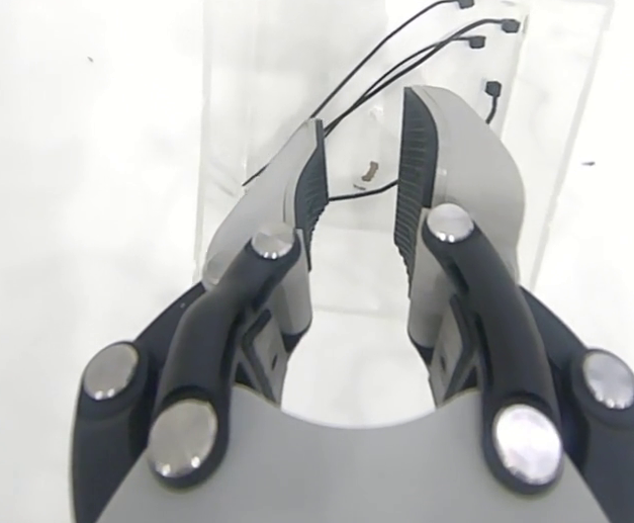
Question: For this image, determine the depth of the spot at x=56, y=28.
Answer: Approx. 5.4 inches.

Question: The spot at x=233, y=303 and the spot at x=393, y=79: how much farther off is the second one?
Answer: Approx. 2.1 inches.

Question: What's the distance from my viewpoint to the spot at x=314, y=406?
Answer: Approx. 8.4 inches.

